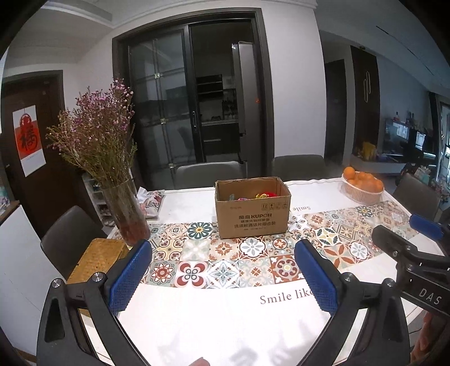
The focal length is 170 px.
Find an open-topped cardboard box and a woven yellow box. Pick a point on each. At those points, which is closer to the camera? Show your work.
Open-topped cardboard box: pixel (253, 214), depth ≈ 51.8 cm
Woven yellow box: pixel (97, 259), depth ≈ 38.3 cm
Depths: 38.3 < 51.8
Closer to the camera: woven yellow box
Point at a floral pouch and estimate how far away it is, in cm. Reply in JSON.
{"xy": [153, 203], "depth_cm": 73.6}
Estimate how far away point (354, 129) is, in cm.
212.2
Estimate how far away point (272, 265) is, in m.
0.453
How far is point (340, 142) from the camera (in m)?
2.626
